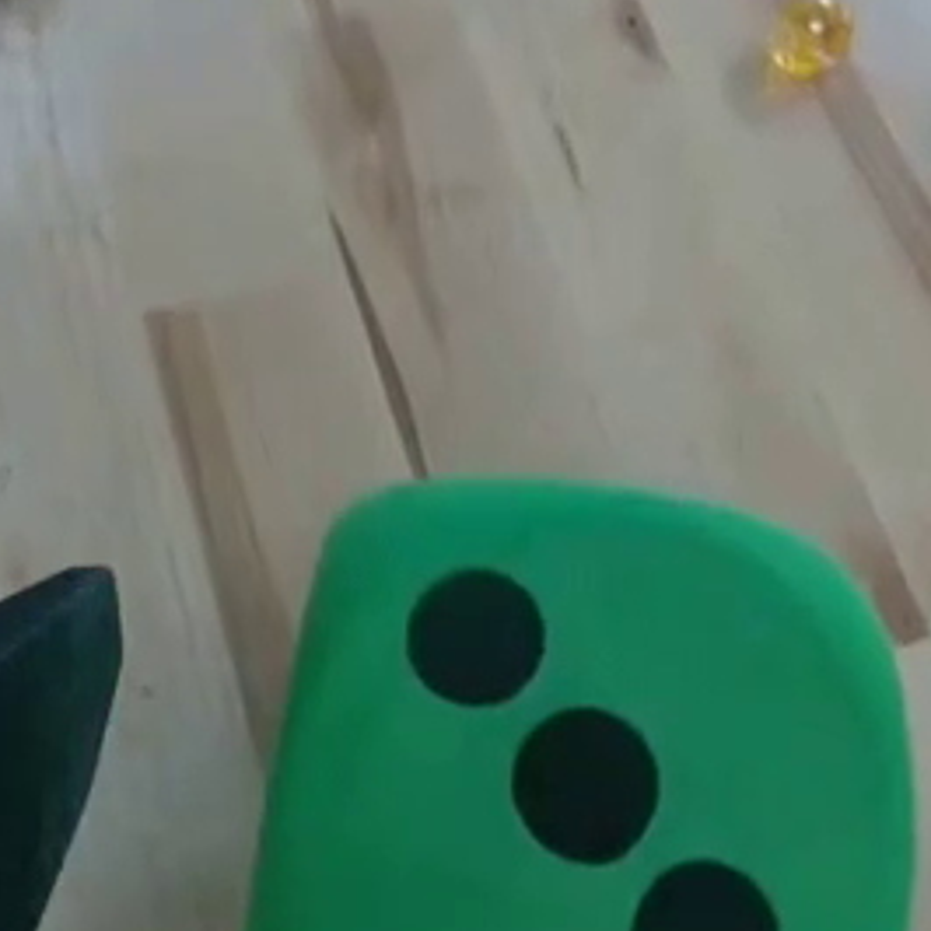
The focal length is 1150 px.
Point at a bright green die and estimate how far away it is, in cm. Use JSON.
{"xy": [582, 876], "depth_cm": 13.1}
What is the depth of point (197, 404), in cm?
23.3
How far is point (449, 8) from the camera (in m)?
0.273
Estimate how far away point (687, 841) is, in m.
0.133
